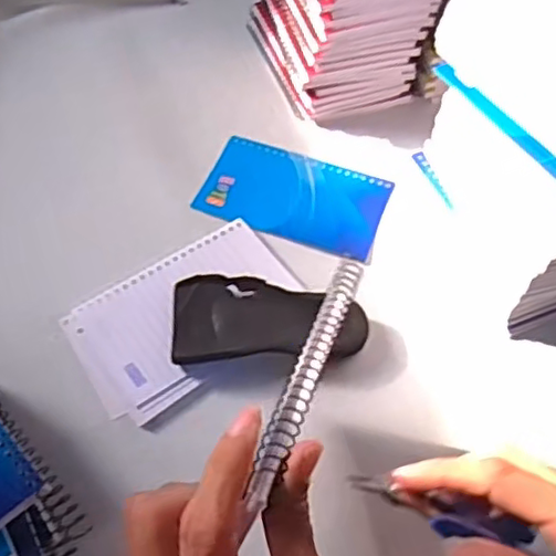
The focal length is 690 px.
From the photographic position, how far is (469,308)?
441mm

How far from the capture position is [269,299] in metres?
0.433

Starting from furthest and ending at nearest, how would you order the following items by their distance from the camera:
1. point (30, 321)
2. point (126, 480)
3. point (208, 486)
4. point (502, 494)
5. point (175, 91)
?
point (175, 91) → point (30, 321) → point (126, 480) → point (502, 494) → point (208, 486)

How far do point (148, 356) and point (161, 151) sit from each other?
0.174 m

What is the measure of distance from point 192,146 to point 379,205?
0.147 m

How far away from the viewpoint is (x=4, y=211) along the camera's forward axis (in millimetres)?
477

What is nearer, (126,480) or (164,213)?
(126,480)

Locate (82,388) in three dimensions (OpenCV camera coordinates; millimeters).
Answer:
(-118, 67, 409)

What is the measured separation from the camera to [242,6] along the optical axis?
0.617 metres

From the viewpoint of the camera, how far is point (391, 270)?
0.463 meters

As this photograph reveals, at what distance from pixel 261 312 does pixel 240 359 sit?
0.033m

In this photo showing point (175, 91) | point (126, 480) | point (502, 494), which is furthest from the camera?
point (175, 91)

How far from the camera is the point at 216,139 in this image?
52.7cm

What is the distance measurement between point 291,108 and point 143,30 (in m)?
0.151

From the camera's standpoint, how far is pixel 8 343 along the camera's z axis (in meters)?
0.423

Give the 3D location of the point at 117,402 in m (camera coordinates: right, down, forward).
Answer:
(-0.095, 0.074, 0.404)

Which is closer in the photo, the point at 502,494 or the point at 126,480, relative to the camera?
the point at 502,494

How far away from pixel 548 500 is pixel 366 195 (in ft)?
0.936

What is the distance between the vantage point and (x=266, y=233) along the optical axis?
1.561 ft

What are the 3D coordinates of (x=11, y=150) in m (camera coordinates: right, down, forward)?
(-0.197, -0.094, 0.503)

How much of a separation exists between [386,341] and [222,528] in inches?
9.41

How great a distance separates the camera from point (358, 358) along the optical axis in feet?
1.399
